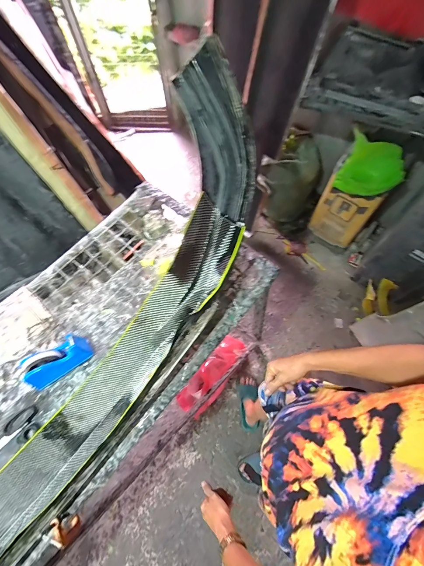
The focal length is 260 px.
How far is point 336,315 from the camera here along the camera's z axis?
62.82 inches

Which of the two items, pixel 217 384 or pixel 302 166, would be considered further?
pixel 302 166

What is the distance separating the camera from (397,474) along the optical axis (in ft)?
0.73

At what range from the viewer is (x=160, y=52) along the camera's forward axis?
200.2 cm

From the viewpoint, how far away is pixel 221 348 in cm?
131.5

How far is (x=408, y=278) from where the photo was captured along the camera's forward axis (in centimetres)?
138.1

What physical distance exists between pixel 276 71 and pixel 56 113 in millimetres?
1076

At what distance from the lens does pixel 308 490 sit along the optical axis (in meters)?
0.32

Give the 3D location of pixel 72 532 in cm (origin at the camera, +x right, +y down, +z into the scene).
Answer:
(-32.2, 57.5, 59.8)

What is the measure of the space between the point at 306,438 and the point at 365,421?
110 mm

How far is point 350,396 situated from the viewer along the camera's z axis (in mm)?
377

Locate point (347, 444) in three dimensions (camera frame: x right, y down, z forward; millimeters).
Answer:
(153, 182, 292)

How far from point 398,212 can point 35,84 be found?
1.83 metres

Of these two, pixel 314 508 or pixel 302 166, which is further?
pixel 302 166

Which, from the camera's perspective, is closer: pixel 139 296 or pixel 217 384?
pixel 139 296

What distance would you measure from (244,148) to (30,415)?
902 mm

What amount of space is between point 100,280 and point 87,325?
0.15 meters

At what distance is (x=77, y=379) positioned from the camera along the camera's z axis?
73.2 centimetres

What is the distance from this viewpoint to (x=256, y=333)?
4.415 feet

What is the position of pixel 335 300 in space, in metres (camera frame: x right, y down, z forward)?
(0.783, 0.112, 1.642)

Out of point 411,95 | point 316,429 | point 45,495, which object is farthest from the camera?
point 411,95

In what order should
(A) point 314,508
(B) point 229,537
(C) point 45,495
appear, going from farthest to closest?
(C) point 45,495 → (B) point 229,537 → (A) point 314,508

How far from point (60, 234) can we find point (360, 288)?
1838mm
